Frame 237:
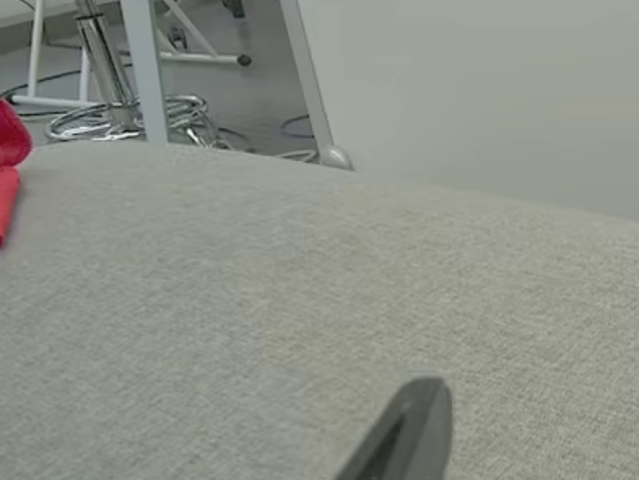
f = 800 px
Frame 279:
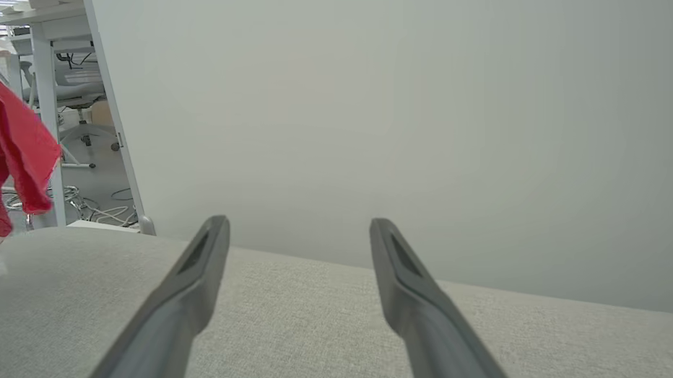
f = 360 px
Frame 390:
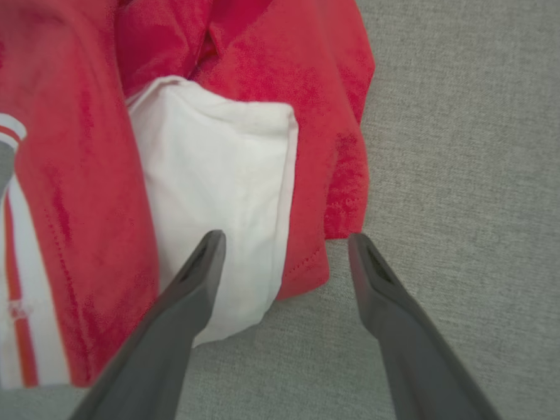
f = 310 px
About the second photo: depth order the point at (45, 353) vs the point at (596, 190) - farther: The point at (596, 190)
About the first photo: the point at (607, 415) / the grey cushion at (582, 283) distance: 8 cm
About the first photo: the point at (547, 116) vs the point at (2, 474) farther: The point at (547, 116)
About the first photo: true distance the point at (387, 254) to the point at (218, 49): 237 cm
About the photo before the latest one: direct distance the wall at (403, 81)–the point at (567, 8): 20 cm
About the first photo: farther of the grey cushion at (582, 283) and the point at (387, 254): The point at (387, 254)
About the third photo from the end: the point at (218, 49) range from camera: 262 cm
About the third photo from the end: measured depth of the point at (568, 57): 59 cm
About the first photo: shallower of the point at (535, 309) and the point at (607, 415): The point at (607, 415)
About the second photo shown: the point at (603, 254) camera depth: 53 cm
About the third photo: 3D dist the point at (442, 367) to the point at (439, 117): 13 cm
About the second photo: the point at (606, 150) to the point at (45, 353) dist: 66 cm
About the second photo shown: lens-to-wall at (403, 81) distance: 53 cm
